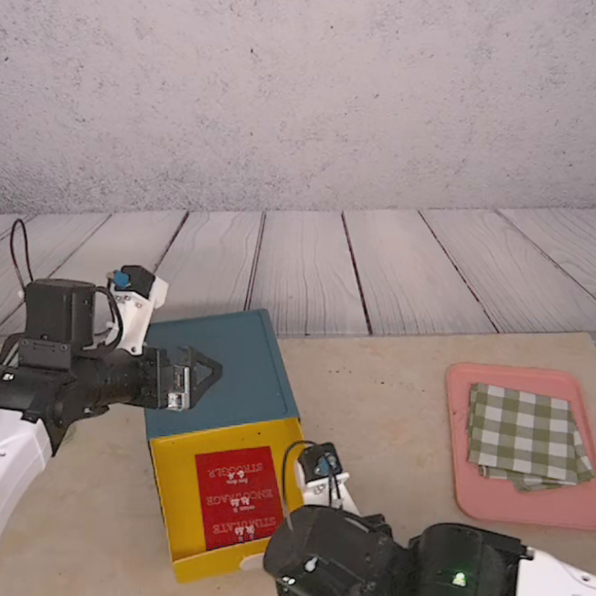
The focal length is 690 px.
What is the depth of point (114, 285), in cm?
71.6
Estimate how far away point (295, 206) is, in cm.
107.5
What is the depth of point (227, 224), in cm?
110.4
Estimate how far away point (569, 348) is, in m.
1.240
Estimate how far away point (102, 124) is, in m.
0.975
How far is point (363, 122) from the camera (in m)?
0.973
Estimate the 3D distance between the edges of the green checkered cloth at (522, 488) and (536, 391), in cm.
17.8
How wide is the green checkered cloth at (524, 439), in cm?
18.3
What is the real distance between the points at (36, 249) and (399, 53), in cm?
63.6
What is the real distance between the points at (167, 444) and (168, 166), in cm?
42.2
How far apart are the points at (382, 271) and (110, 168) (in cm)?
47.3
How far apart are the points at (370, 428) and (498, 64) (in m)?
0.547
